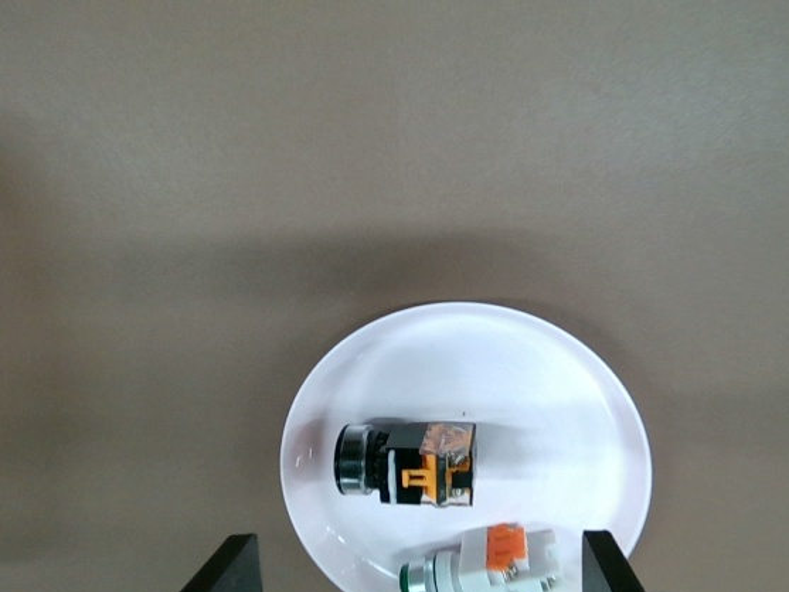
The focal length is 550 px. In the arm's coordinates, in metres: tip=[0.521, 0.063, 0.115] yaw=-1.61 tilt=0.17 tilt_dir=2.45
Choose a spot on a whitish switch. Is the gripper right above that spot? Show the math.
Whitish switch: at (475, 575)
Spot straight below the gripper: (456, 401)
Offset right in the picture: about 0.011 m
Offset up in the picture: about -0.079 m
Picture right, in the arm's axes = (cos(yaw), sin(yaw)) = (cos(-1.61), sin(-1.61)) = (-0.039, -0.999)
Picture up, in the arm's axes = (-sin(yaw), cos(yaw)) = (0.999, -0.039)
Move = offset right * picture right + offset up * picture up = 0.011 * (-0.039, -0.999) + (-0.079) * (0.999, -0.039) = (-0.079, -0.008) m
New position = tip + move = (0.521, 0.063) + (-0.079, -0.008) = (0.442, 0.055) m
Length of the move = sqrt((-0.079)^2 + (-0.008)^2) = 0.079 m
Lined up (within 0.02 m)? 0.079 >= 0.02, so no
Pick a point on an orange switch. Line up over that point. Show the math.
Orange switch: at (411, 460)
Spot straight below the gripper: (456, 401)
Offset right in the picture: about -0.018 m
Offset up in the picture: about -0.017 m
Picture right, in the arm's axes = (cos(yaw), sin(yaw)) = (cos(-1.61), sin(-1.61)) = (-0.039, -0.999)
Picture up, in the arm's axes = (-sin(yaw), cos(yaw)) = (0.999, -0.039)
Move = offset right * picture right + offset up * picture up = -0.018 * (-0.039, -0.999) + (-0.017) * (0.999, -0.039) = (-0.016, 0.019) m
New position = tip + move = (0.521, 0.063) + (-0.016, 0.019) = (0.505, 0.082) m
Length of the move = sqrt((-0.016)^2 + 0.019^2) = 0.025 m
Lined up before the move (within 0.02 m)? 0.025 >= 0.02, so no
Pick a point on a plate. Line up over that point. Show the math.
Plate: at (567, 383)
Spot straight below the gripper: (456, 401)
Offset right in the picture: about 0.055 m
Offset up in the picture: about 0.012 m
Picture right, in the arm's axes = (cos(yaw), sin(yaw)) = (cos(-1.61), sin(-1.61)) = (-0.039, -0.999)
Picture up, in the arm's axes = (-sin(yaw), cos(yaw)) = (0.999, -0.039)
Move = offset right * picture right + offset up * picture up = 0.055 * (-0.039, -0.999) + 0.012 * (0.999, -0.039) = (0.010, -0.055) m
New position = tip + move = (0.521, 0.063) + (0.010, -0.055) = (0.531, 0.008) m
Length of the move = sqrt(0.010^2 + (-0.055)^2) = 0.056 m
Lined up before the move (within 0.02 m)? 0.056 >= 0.02, so no
